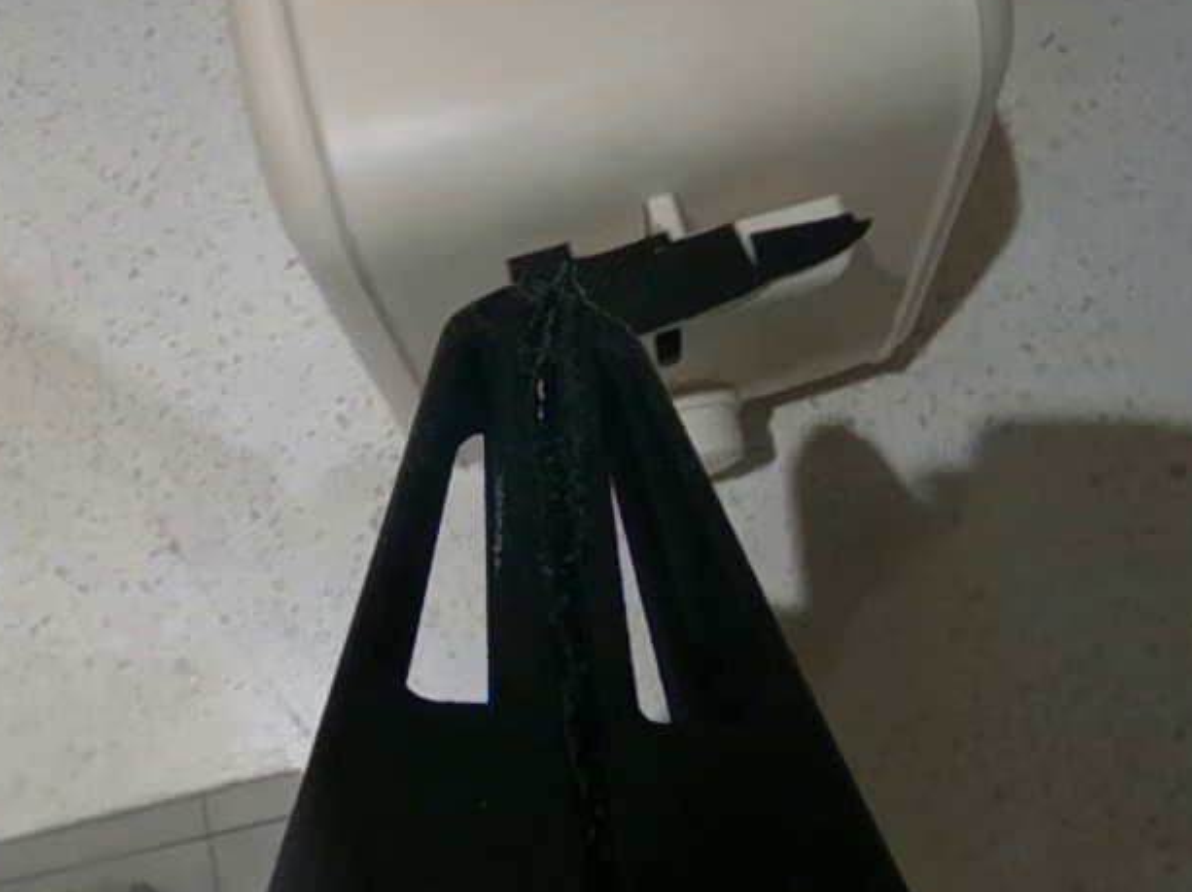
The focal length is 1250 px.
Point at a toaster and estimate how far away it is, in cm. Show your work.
Pixel: (586, 57)
Edges: (245, 82), (1000, 82)
Size in pixels = 1000 - 245 = 755 px
Physical size ~ 12.2 cm
Depth = focal length * physical size / size in pixels = 1250 * 12.2 / 755 = 20.2 cm
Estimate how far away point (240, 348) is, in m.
0.378
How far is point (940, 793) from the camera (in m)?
0.314
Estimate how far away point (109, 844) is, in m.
0.345
